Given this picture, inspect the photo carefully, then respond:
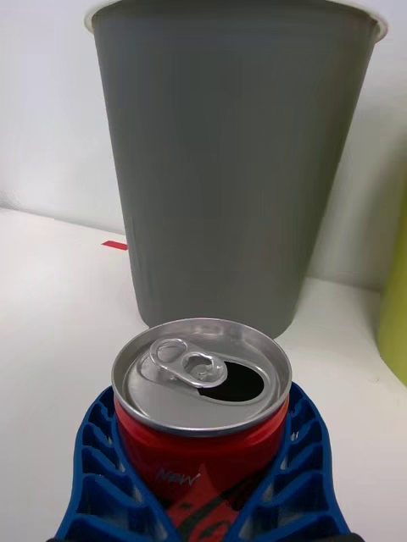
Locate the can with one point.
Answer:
(201, 406)

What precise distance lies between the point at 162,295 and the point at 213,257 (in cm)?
5.8

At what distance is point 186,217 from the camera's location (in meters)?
0.218

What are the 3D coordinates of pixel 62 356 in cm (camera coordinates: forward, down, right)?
(25.6, 6.5, -10.8)

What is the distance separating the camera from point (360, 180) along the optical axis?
33.8 cm

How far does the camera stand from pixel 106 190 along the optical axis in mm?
489

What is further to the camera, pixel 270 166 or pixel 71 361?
pixel 71 361

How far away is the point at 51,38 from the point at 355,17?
411 millimetres

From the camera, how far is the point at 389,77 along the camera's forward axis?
0.293 metres

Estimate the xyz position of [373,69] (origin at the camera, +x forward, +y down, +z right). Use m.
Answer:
(0.295, -0.182, 0.154)

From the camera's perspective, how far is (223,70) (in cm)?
16.9

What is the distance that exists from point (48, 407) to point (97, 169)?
0.362m

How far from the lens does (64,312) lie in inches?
12.19

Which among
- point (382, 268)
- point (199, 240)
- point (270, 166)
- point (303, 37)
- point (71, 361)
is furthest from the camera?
point (382, 268)

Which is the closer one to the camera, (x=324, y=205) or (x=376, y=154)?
(x=324, y=205)

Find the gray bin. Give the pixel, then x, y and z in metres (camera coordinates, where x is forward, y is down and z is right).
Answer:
(229, 161), at (0.195, -0.065, 0.016)

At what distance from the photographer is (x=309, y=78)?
0.582 ft

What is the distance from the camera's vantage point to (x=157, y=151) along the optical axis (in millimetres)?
203

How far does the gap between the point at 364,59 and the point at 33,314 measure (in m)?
0.321
